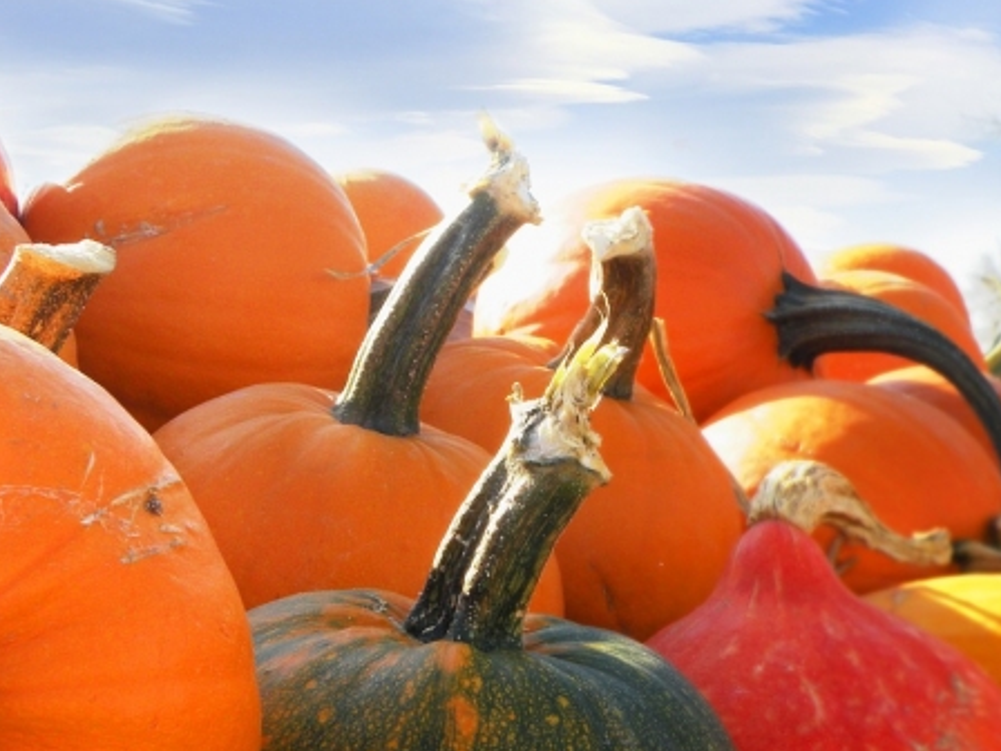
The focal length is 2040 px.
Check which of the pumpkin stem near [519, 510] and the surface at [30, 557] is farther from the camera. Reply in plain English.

It's the pumpkin stem near [519, 510].

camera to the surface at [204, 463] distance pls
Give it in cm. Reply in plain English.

Roughly 97.6 cm.

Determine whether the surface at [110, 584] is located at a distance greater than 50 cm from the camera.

Yes

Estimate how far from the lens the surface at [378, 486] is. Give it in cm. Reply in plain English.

About 97.1 cm from the camera.

